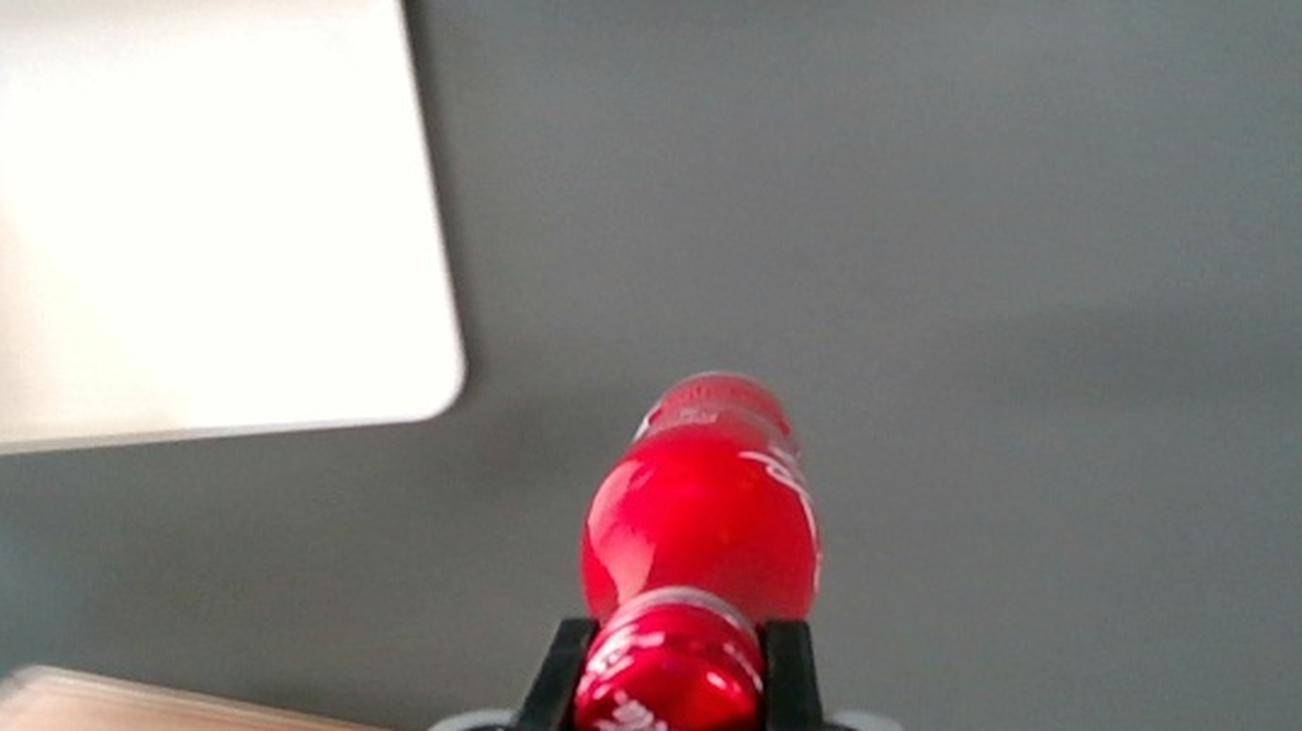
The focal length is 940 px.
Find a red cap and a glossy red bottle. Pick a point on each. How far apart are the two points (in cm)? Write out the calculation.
Red cap: at (671, 690), depth ~ 12.0 cm
Glossy red bottle: at (698, 533), depth ~ 16.7 cm
Difference across the image ~ 1.1 cm
Depth difference = 16.7 - 12.0 = 4.7 cm
Distance = sqrt(difference across the image**2 + depth difference**2) = sqrt(1.1**2 + 4.7**2) = 4.8 cm
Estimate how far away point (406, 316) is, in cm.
52.6
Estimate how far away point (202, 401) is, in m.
0.54
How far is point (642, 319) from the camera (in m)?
0.53
